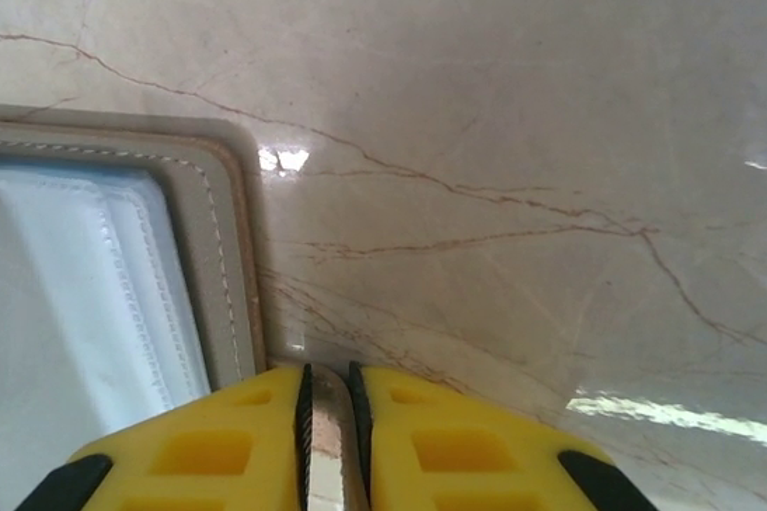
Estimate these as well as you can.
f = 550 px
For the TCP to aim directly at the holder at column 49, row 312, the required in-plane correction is 5.1 cm to the left and 0.8 cm up.
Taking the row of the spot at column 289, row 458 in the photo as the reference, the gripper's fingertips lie above it.
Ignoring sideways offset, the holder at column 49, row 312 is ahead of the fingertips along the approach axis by 1.2 cm.
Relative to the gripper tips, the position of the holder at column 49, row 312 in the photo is higher.
